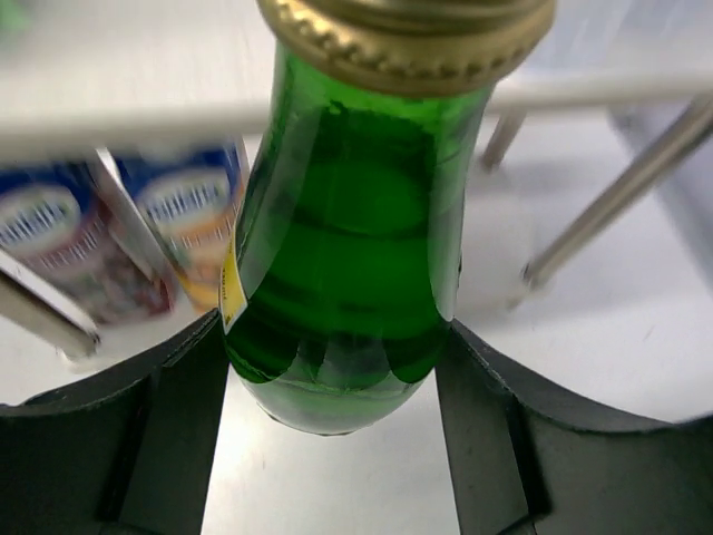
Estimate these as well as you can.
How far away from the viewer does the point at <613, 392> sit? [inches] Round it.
~20 in
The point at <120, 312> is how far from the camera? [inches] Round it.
~15 in
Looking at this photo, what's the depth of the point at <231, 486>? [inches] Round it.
~16 in
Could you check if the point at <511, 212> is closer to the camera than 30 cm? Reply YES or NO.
NO
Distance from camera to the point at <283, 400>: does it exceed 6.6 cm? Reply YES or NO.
YES
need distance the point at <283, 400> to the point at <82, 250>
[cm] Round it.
~23 cm
